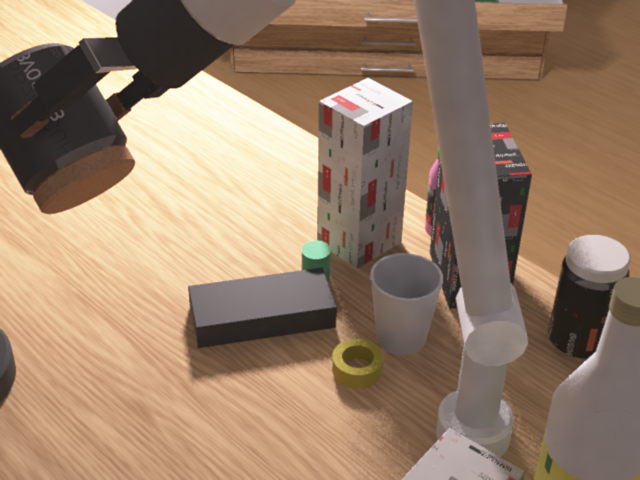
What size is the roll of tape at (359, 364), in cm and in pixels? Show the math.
True size ≈ 4.9 cm
Opposite edges: (332, 364), (382, 364)
Apparent size = 382 - 332 = 50 px
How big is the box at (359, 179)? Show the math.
True size ≈ 21.0 cm
Opposite edges: (353, 266), (367, 78)
Apparent size = sqrt((367 - 353)^2 + (266 - 78)^2) = 189 px
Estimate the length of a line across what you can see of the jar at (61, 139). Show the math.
True size ≈ 11.9 cm
Opposite edges: (13, 55), (94, 197)
Apparent size = sqrt((94 - 13)^2 + (197 - 55)^2) = 163 px
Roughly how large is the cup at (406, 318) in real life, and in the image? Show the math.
True size ≈ 10.3 cm
Opposite edges: (406, 253), (406, 354)
Apparent size = 354 - 253 = 101 px
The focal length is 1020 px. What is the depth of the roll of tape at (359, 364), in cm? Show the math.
Distance = focal length * true size / apparent size = 1020 * 4.9 / 50 = 100.0 cm
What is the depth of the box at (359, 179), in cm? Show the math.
Distance = focal length * true size / apparent size = 1020 * 21.0 / 189 = 113.3 cm
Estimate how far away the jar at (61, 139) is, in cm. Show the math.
Distance = focal length * true size / apparent size = 1020 * 11.9 / 163 = 74.5 cm
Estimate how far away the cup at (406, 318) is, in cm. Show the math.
Distance = focal length * true size / apparent size = 1020 * 10.3 / 101 = 104.0 cm
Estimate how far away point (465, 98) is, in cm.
70.9
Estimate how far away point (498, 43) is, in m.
2.824
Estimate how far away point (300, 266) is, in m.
1.154
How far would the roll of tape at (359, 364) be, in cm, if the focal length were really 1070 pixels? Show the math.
Distance = focal length * true size / apparent size = 1070 * 4.9 / 50 = 104.9 cm
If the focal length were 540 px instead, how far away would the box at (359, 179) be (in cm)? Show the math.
Distance = focal length * true size / apparent size = 540 * 21.0 / 189 = 60.0 cm
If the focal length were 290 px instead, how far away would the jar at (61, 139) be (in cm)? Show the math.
Distance = focal length * true size / apparent size = 290 * 11.9 / 163 = 21.2 cm
